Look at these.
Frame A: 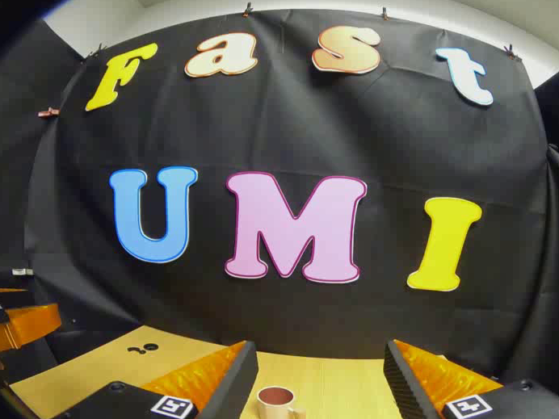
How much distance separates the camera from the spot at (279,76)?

About 64.5 centimetres from the camera.

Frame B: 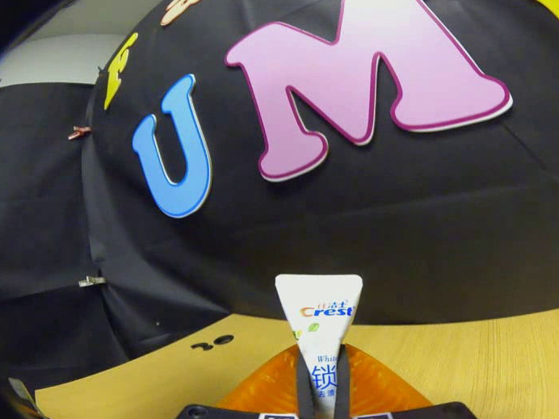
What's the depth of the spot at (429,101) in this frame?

I'd say 23.8 centimetres.

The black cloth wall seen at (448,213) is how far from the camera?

26.4 centimetres.

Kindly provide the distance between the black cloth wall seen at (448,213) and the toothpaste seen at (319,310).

About 23.4 centimetres.

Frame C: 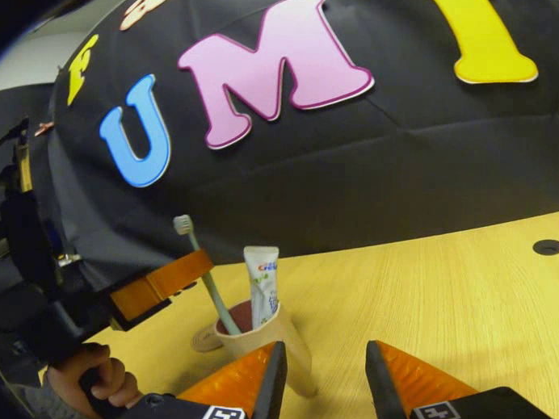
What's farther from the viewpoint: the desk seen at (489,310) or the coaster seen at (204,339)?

The coaster sits farther back.

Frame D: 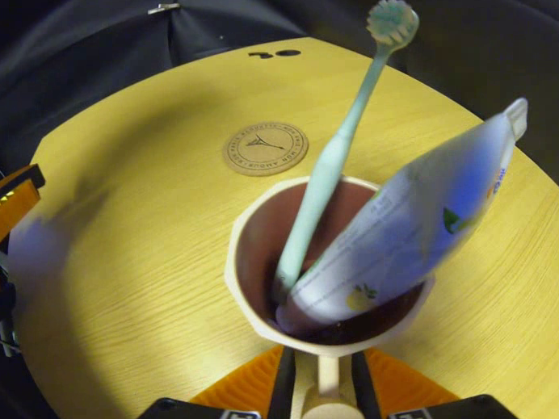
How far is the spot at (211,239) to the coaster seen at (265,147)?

12.4 centimetres or so.

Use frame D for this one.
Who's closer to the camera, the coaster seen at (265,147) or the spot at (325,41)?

The coaster seen at (265,147) is nearer.

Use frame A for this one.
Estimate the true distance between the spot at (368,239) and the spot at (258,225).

The distance is about 27.8 centimetres.

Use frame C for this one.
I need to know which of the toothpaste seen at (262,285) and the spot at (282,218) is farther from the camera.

The spot at (282,218) is further.

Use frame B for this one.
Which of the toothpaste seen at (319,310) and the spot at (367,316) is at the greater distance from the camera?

The spot at (367,316) is the more distant one.

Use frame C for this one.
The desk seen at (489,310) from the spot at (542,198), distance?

Estimated: 33.1 centimetres.

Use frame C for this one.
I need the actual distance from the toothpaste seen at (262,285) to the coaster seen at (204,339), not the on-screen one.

~23.8 centimetres

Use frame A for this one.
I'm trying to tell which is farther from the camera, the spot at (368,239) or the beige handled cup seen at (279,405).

That would be the spot at (368,239).

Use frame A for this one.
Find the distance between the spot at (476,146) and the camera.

I'd estimate 55.6 centimetres.

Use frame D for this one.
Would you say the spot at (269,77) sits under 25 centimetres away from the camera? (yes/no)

No.

